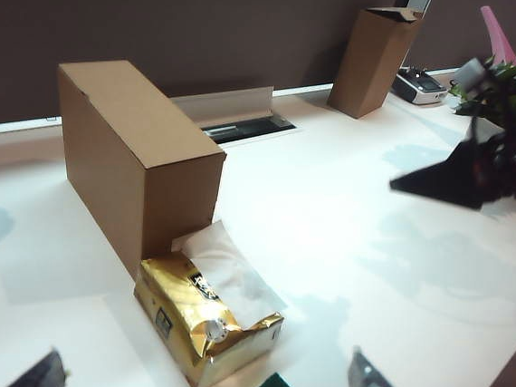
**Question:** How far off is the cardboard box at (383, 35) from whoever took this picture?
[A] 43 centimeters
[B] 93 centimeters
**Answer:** [B]

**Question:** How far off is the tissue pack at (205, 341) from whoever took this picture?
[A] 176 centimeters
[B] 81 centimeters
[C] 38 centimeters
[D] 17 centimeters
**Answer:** [C]

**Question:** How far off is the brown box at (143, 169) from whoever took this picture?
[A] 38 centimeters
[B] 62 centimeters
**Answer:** [A]

